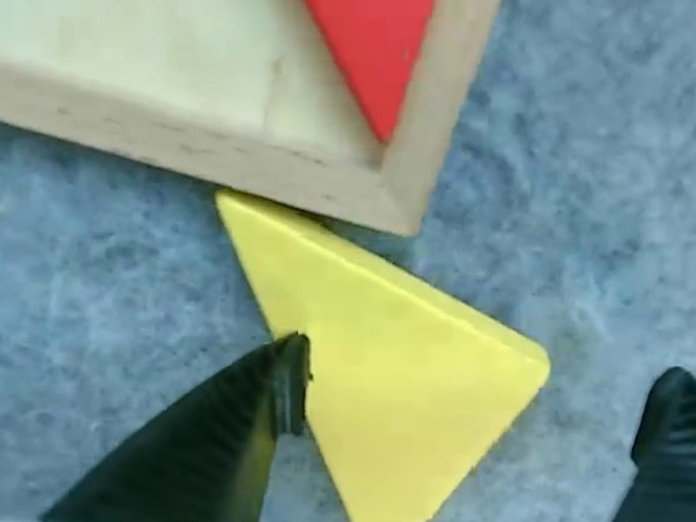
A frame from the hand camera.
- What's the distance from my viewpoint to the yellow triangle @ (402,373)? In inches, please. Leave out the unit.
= 4.3
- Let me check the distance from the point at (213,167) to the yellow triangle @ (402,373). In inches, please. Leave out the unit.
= 1.9
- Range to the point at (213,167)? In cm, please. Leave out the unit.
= 10.0
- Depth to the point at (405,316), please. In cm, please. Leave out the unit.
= 10.3
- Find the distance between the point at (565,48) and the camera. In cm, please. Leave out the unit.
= 9.9
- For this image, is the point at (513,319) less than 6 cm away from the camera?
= No
